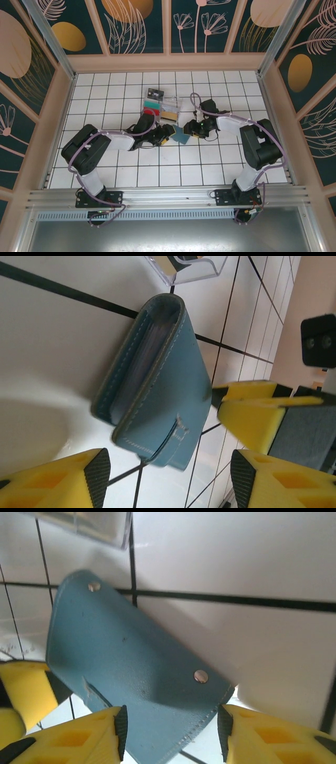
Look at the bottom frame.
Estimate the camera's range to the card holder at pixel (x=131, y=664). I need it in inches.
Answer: About 4.0 inches from the camera.
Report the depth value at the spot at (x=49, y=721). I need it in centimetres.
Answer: The depth is 26.7 centimetres.
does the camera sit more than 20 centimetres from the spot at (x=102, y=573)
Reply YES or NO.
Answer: NO
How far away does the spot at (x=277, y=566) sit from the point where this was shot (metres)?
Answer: It's about 0.076 metres away.
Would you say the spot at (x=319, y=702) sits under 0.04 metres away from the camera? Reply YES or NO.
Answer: NO
